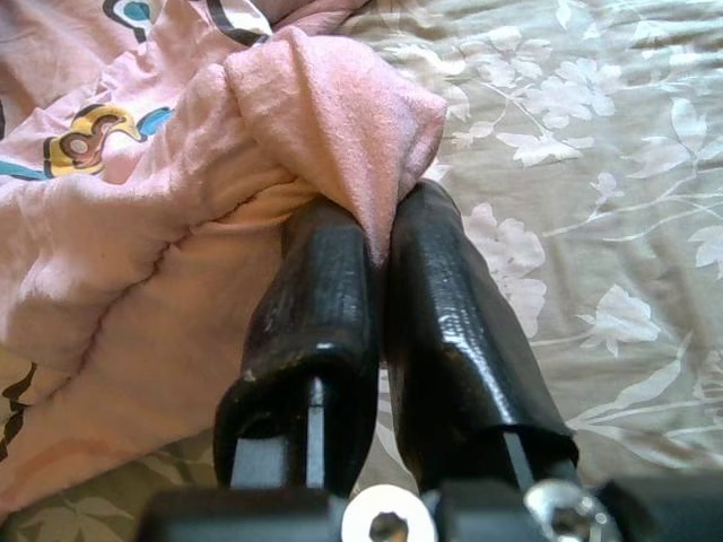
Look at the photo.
Input: is the camera less than 200 millimeters away from the surface at (342, 184)
Output: yes
Input: is the camera less than 30 millimeters away from the surface at (356, 202)
Output: no
Input: is the camera less than 700 millimeters away from the surface at (678, 120)
Output: yes
Input: is the camera less than 300 millimeters away from the surface at (112, 79)
Output: no
Input: is the camera less than 40 millimeters away from the surface at (273, 207)
Output: no
Input: is the camera less than 700 millimeters away from the surface at (35, 33)
Output: yes
